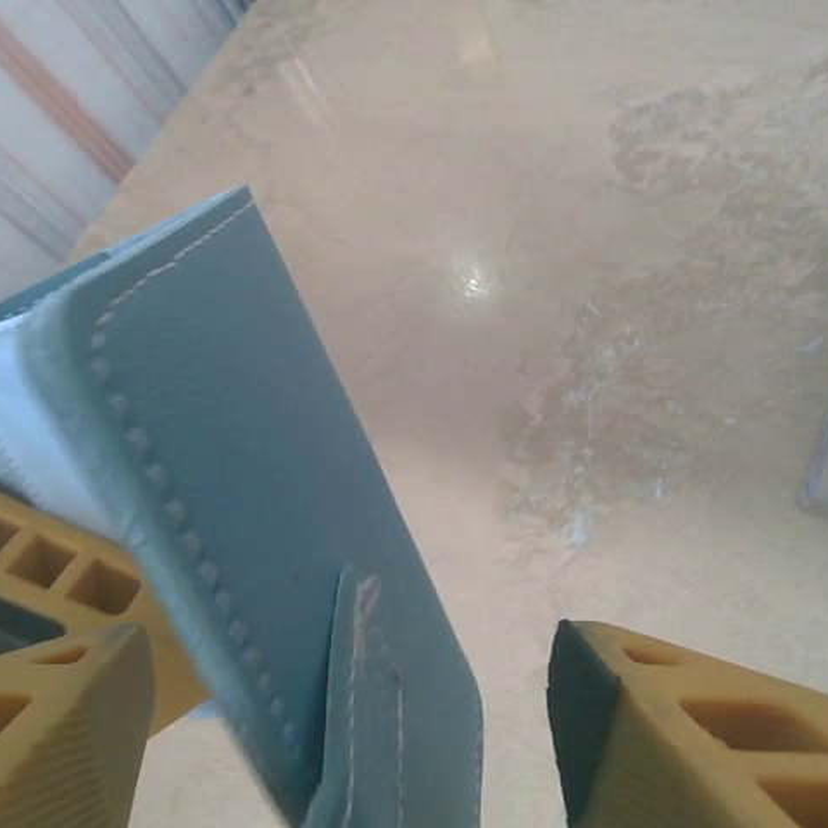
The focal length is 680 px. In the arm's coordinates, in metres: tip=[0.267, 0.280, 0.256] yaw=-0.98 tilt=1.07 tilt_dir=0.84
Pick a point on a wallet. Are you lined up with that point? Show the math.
Wallet: at (252, 501)
Going straight down, the gripper lands at: (599, 766)
Offset right in the picture ≈ -0.008 m
Offset up in the picture ≈ 0.019 m
Picture right, in the arm's axes = (cos(yaw), sin(yaw)) = (cos(-0.98), sin(-0.98)) = (0.557, -0.830)
Picture up, in the arm's axes = (-sin(yaw), cos(yaw)) = (0.830, 0.557)
Move = offset right × picture right + offset up × picture up = -0.008 × (0.557, -0.830) + 0.019 × (0.830, 0.557) = (0.011, 0.017) m
Goal = tip + move = (0.267, 0.280) + (0.011, 0.017) = (0.278, 0.297) m
Length of the move = √(0.011² + 0.017²) = 0.02025 m
Lined up (within 0.02 m)? 0.02025 ≥ 0.02, so no
